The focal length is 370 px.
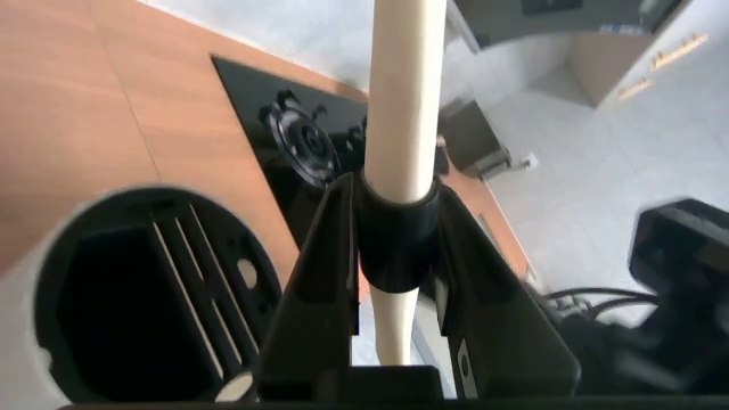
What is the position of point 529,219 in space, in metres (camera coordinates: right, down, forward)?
(0.902, 0.065, 2.038)

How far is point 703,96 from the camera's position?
1.682m

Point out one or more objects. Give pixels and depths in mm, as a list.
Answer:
- holder [68, 228]: 172 mm

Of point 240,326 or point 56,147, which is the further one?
point 56,147

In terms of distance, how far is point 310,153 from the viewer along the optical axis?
0.689 m

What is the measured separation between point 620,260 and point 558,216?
35.4 centimetres

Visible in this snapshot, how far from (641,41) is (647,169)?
98.1cm

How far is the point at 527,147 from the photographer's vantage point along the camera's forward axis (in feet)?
6.661

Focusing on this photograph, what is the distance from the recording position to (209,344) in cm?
20.5

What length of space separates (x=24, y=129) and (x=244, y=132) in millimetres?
273

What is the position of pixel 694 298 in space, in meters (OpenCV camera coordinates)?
(0.170, 0.047, 0.190)

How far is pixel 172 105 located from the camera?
49.1cm

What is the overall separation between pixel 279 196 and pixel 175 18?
31.8cm

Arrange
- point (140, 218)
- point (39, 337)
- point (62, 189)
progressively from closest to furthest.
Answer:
point (39, 337), point (140, 218), point (62, 189)

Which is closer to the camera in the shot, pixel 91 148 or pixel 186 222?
pixel 186 222

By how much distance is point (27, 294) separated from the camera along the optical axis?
0.151 m

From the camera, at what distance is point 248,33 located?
0.686 metres

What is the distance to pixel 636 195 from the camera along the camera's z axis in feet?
6.004
